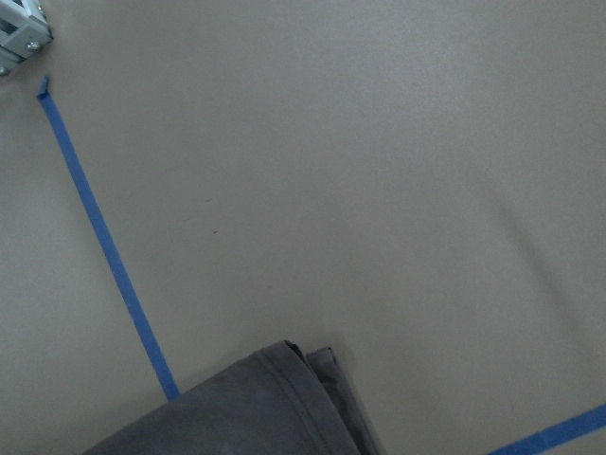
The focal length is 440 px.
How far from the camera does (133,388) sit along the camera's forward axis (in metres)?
0.289

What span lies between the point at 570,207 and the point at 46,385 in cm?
35.2

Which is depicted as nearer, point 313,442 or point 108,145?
point 313,442

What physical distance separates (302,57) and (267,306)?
0.518 ft

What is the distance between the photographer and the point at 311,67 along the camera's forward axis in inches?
10.82

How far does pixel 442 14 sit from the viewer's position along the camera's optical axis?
258 millimetres

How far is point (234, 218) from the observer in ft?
0.919

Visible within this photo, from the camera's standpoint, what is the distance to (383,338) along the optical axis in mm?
250

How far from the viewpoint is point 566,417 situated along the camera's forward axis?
0.739 feet

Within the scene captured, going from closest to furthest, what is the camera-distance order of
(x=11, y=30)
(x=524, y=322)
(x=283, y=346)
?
1. (x=524, y=322)
2. (x=283, y=346)
3. (x=11, y=30)

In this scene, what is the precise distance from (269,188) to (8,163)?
0.681 feet

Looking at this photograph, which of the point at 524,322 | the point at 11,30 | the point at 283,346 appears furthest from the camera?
the point at 11,30

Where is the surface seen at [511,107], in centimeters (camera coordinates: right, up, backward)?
(11.6, 6.6, -24.5)

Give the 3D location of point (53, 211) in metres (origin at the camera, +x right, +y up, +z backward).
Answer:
(-0.181, 0.010, -0.315)

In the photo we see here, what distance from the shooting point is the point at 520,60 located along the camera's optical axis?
246 millimetres

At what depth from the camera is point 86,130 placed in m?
0.312

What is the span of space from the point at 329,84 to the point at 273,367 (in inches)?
6.89

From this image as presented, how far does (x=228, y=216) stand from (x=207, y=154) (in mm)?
44

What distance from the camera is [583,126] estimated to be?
235 mm

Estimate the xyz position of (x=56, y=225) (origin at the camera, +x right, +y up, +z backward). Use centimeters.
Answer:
(-17.8, 0.1, -31.4)

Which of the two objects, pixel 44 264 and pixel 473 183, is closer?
pixel 473 183

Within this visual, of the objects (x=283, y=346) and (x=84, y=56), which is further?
(x=84, y=56)

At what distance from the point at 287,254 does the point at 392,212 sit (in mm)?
68
